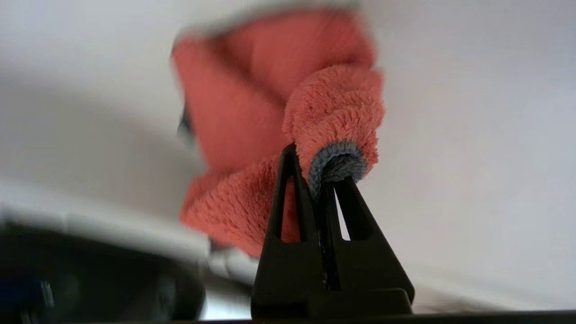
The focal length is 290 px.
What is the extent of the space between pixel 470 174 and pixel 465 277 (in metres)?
0.10

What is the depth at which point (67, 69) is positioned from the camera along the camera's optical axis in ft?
0.90

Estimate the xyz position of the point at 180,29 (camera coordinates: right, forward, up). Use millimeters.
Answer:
(-92, 242, 112)

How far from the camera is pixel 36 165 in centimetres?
24.3

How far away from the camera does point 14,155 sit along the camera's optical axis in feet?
0.79

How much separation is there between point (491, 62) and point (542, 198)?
0.371 feet

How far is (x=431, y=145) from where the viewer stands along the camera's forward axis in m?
0.21

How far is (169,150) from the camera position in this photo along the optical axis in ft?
0.92

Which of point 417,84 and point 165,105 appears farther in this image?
point 165,105

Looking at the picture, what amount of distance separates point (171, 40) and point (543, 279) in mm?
373

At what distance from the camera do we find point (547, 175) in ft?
0.69

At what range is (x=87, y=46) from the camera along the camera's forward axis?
0.26m

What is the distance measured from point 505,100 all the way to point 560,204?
0.315ft

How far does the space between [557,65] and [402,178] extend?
12.0 cm

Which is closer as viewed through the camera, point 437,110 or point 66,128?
point 437,110

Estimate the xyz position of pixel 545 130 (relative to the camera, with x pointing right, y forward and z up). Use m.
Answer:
(0.179, 0.200, 0.023)

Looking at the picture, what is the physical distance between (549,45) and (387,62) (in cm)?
10.0

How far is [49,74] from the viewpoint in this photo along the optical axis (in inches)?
11.01

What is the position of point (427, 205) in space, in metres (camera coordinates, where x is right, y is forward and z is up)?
(0.108, 0.227, -0.033)

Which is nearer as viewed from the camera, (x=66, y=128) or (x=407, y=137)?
(x=407, y=137)

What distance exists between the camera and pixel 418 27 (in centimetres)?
18.6
